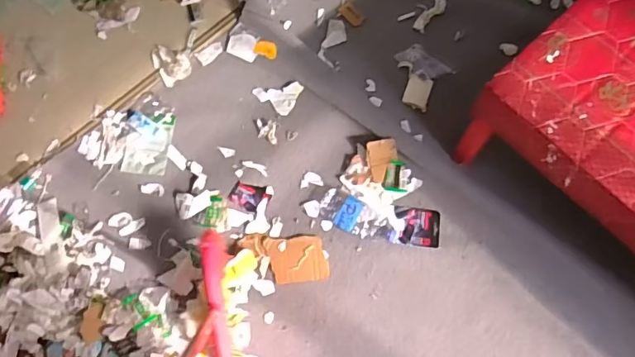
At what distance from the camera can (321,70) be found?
1.41 m

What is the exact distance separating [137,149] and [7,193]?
32.9 centimetres

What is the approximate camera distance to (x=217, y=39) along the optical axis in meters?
1.43

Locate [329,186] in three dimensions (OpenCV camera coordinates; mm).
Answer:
(31, 20, 1292)

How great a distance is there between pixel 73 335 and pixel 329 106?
84.4 cm

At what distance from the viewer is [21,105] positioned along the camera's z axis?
1.33 meters

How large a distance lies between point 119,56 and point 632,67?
1.27 m

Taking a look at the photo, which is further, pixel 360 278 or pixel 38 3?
pixel 38 3

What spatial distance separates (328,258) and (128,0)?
3.090 ft

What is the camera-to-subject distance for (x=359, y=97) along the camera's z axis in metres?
1.38

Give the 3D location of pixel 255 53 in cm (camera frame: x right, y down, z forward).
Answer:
(-17.7, -35.5, 141.5)

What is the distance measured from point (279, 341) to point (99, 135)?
709mm

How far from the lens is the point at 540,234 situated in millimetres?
1283

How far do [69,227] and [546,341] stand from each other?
1183mm

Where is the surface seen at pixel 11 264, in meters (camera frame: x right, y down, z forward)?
(-0.733, 0.205, 1.194)

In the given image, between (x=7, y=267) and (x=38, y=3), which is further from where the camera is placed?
(x=38, y=3)

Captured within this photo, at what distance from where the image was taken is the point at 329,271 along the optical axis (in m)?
1.23

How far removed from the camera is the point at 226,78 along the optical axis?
1.39m

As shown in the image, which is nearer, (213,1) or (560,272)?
(560,272)

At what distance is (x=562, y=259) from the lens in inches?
49.77

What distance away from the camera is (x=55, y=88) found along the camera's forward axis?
1.36 m
